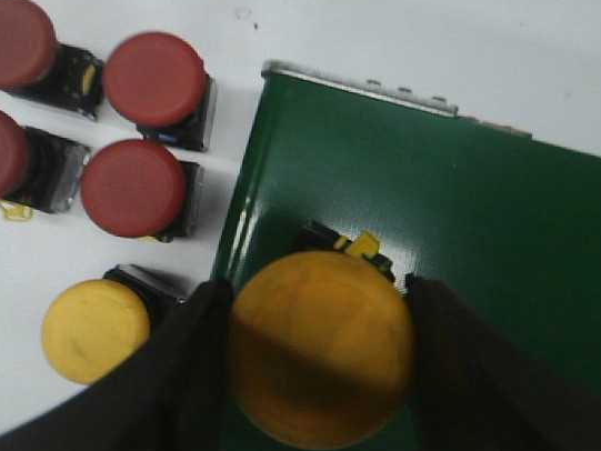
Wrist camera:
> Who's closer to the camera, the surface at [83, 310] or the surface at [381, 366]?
The surface at [381, 366].
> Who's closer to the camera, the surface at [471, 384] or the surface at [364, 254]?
The surface at [471, 384].
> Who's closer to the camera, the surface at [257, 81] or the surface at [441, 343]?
The surface at [441, 343].
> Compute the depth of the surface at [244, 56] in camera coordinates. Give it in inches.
11.2 in.
